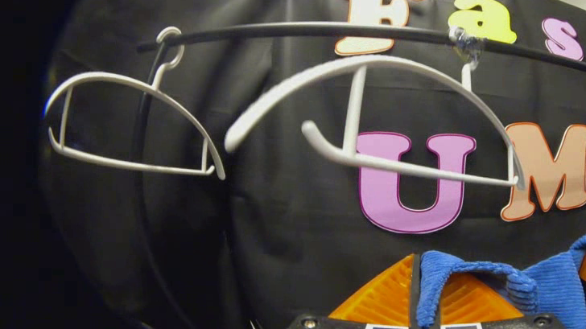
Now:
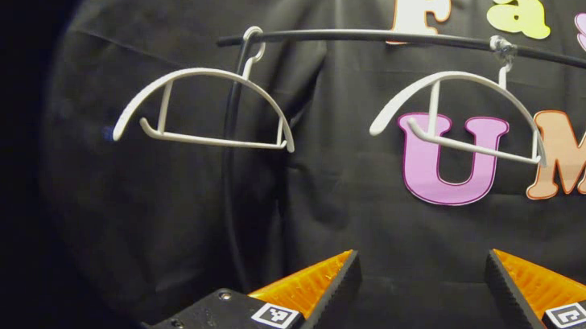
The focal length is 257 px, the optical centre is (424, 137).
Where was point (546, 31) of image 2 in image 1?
[512, 37]
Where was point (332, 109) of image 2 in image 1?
[278, 129]
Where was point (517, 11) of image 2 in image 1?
[480, 17]
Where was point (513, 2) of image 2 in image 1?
[477, 8]
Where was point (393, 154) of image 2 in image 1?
[348, 180]
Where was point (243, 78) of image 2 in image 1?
[151, 87]
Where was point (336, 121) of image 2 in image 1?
[283, 142]
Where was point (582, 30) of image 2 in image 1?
[550, 35]
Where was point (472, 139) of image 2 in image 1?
[434, 159]
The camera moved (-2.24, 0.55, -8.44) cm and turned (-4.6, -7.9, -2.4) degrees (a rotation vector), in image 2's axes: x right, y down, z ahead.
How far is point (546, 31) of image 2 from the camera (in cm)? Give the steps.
In image 1: (512, 37)
Lens distortion: too large to triangulate
Estimated depth ~ 73.2 cm
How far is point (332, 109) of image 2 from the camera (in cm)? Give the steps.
In image 1: (278, 129)
Lens distortion: too large to triangulate
Estimated depth ~ 70.6 cm
